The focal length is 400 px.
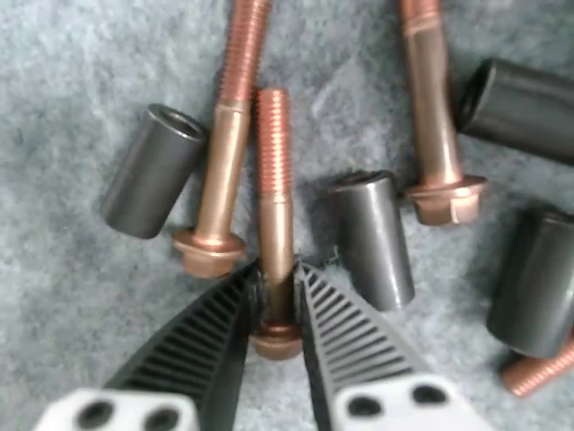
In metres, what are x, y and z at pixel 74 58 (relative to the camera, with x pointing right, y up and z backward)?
(-0.059, 0.043, -0.113)

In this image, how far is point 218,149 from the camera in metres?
0.103

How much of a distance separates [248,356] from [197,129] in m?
0.070

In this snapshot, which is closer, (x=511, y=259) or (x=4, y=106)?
(x=511, y=259)

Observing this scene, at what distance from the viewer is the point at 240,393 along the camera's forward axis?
0.428ft

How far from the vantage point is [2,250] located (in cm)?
13.1

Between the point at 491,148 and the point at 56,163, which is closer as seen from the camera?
the point at 491,148

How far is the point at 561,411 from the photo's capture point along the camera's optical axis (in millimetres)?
114

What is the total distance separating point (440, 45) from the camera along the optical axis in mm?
91

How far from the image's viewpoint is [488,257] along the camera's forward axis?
0.352ft

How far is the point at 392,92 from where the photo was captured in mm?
101

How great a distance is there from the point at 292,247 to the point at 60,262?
2.99 inches

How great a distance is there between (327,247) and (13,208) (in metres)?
0.099

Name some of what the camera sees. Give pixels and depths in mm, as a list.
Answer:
- bolt [273,153]: 103 mm

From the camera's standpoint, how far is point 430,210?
0.094m

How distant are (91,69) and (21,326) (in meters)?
0.090

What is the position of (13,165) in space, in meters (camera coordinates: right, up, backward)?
(-0.083, 0.015, -0.124)
